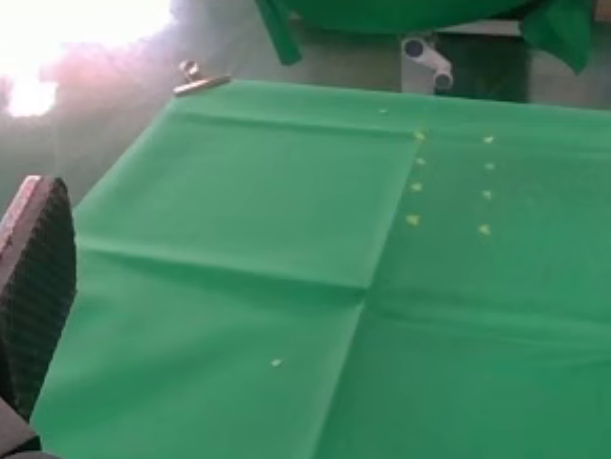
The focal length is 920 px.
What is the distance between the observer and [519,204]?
2.925 ft

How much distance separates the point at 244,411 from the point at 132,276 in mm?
180

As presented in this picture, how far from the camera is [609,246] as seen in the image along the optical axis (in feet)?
2.758

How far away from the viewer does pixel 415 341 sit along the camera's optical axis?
753 millimetres

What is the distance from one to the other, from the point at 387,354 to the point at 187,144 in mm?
350

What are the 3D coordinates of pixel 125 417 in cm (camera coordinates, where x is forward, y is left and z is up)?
(68.9, 13.2, -13.7)

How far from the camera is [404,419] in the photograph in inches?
27.30

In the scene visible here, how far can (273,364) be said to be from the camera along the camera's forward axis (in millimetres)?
733

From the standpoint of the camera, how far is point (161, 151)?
3.143 ft

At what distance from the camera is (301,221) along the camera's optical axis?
2.856ft

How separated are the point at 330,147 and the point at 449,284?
0.234 metres

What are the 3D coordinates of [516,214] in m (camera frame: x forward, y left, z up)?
(0.880, -0.202, 0.015)

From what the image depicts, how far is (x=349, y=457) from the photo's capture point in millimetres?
667

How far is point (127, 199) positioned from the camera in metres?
0.893

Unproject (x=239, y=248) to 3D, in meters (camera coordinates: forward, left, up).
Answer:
(0.840, 0.059, -0.016)
